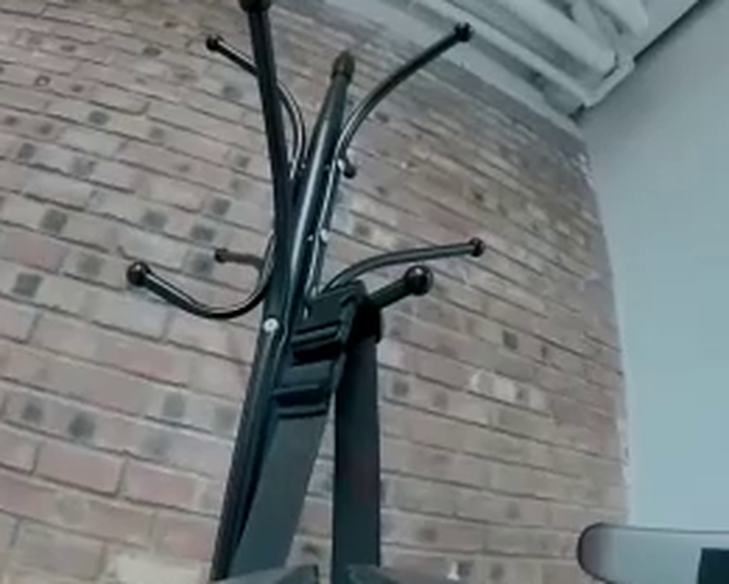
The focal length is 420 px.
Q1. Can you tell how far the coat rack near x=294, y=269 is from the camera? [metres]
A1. Approximately 0.36 metres.

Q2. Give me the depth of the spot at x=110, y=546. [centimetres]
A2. Estimated at 43 centimetres.

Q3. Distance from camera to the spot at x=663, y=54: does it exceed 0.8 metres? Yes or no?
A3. Yes.

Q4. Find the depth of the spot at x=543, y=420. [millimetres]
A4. 836 millimetres from the camera.

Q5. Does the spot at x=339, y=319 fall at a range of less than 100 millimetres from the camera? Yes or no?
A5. No.

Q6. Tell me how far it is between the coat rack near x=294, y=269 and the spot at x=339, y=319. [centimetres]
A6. Around 10 centimetres.

